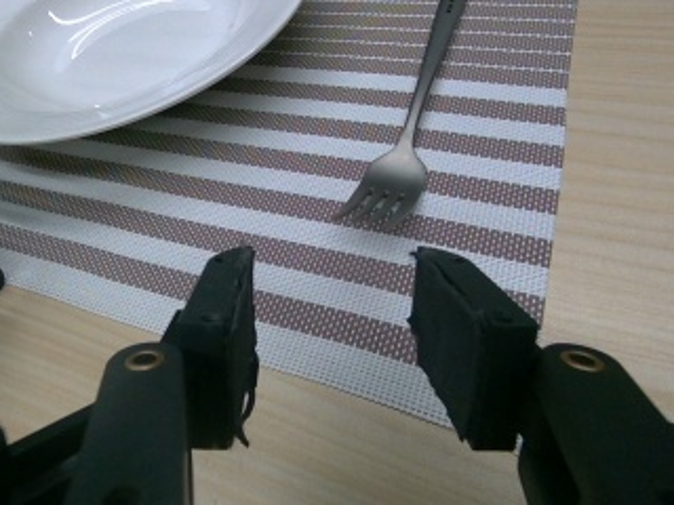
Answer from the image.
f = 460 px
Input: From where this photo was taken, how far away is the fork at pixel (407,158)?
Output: 18.8 centimeters
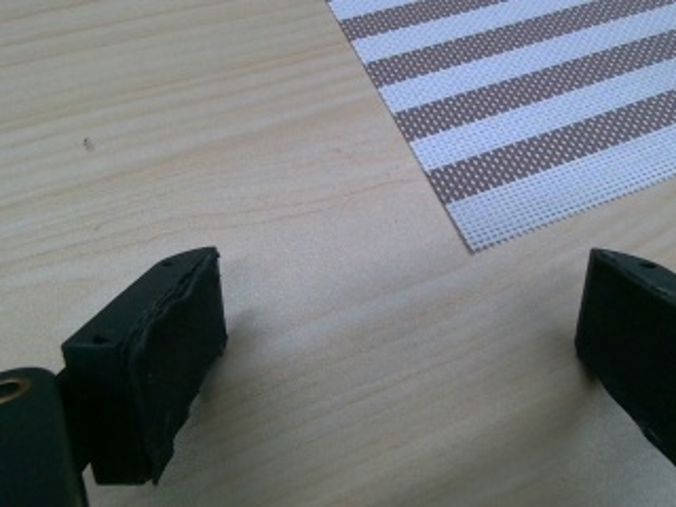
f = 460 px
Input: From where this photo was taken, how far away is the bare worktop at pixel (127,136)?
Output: 13.6 centimeters
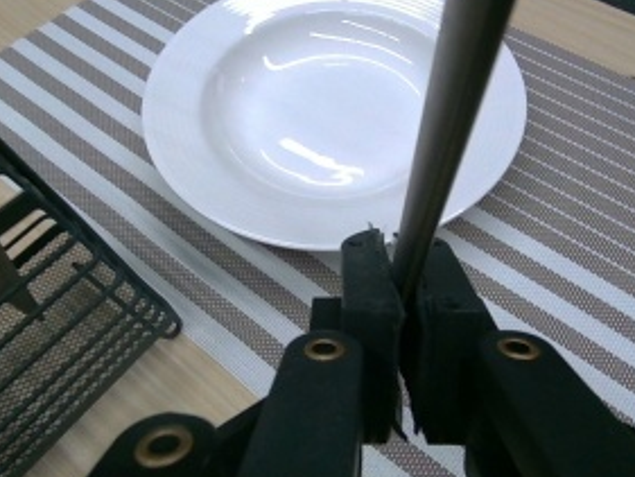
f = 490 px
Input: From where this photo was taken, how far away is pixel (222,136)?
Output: 28.4 centimeters
